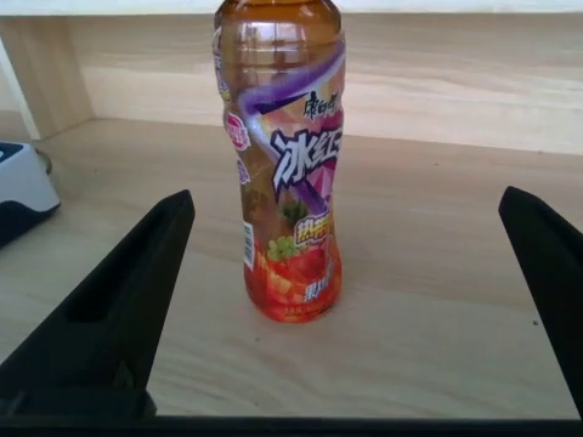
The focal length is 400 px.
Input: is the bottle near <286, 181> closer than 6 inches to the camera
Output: No.
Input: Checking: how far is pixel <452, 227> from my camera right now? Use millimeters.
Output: It's roughly 335 millimeters from the lens.
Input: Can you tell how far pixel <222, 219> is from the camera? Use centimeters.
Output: Close to 37.0 centimeters.
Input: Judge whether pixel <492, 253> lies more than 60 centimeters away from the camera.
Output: No.
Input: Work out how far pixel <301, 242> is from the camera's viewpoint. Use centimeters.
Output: About 22.4 centimeters.
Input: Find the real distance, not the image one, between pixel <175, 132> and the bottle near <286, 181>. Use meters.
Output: About 0.421 meters.
